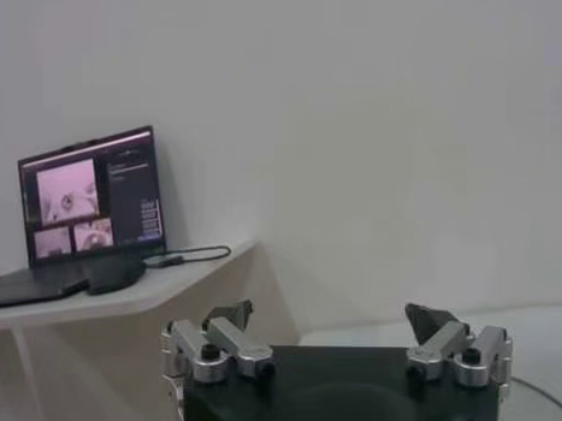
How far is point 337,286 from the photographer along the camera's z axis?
75.9cm

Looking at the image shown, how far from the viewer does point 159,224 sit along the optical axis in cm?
84.2

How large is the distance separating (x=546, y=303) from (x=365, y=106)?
46.4 cm

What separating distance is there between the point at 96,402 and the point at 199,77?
795mm

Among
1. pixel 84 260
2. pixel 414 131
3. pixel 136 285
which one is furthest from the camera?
pixel 84 260

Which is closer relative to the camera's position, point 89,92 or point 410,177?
point 410,177

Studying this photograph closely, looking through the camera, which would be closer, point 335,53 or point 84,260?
point 335,53

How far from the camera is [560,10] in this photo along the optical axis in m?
0.591

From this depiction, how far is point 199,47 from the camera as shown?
2.705ft

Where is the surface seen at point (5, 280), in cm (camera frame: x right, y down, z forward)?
(-55.0, 14.1, 83.4)

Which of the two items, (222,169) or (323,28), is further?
(222,169)

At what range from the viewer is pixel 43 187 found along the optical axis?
0.965 metres

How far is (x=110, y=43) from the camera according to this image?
35.42 inches

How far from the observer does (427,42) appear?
0.667 meters

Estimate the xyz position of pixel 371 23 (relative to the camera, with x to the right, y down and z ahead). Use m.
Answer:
(0.161, -0.332, 0.698)

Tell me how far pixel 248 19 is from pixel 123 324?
71.1 cm

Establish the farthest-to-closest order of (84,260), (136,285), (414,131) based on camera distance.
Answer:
(84,260) → (414,131) → (136,285)

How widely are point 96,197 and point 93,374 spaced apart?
427mm

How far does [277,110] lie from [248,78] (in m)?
0.087

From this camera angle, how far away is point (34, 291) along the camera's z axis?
619 millimetres

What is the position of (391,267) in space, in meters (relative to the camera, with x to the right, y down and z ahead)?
(0.206, 0.106, 0.720)

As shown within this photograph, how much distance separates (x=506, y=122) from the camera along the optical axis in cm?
63.4

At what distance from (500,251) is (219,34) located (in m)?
0.670
